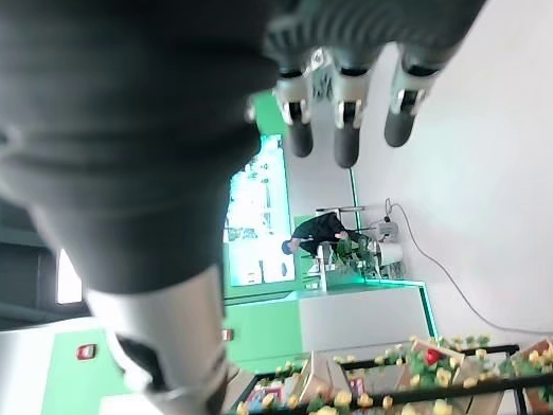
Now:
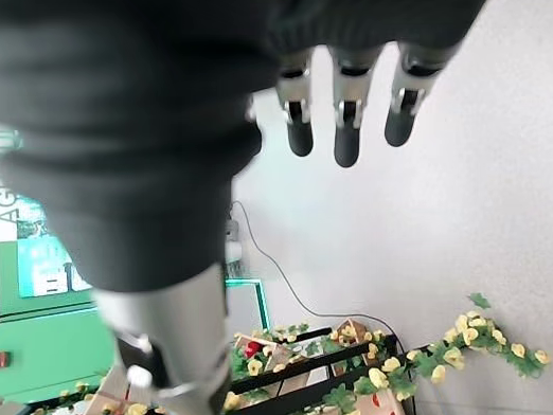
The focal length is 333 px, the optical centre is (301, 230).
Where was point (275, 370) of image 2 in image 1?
[466, 384]
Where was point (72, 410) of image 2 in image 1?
[284, 383]
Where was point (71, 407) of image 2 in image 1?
[283, 381]
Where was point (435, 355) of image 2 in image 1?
out of view
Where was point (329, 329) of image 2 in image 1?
[516, 347]
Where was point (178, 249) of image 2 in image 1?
on the gripper
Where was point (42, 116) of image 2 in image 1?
on the gripper
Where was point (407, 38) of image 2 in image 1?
on the gripper
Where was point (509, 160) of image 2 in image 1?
out of view
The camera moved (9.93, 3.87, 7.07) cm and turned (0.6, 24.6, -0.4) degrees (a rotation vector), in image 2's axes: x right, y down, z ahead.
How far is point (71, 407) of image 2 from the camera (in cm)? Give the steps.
In image 1: (283, 381)
Lens distortion: small
Without the rotation = (283, 381) rotated by (-0.6, -24.6, 0.4) degrees = (124, 404)
Disparity in x = 124 - 71 = 53 px
Pixels from centre = 124 - 301 = -177 px
Depth = (focal length * move right - pixels from centre * move ahead) / disparity = (333 * 9.93 - (-177) * 7.07) / 53 = (3306.69 - (-1251.39)) / 53 = 4558.08 / 53 = 86.0 cm
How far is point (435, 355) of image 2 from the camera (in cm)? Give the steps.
In image 1: out of view, so can't triangulate
Estimated depth: about 68.4 cm
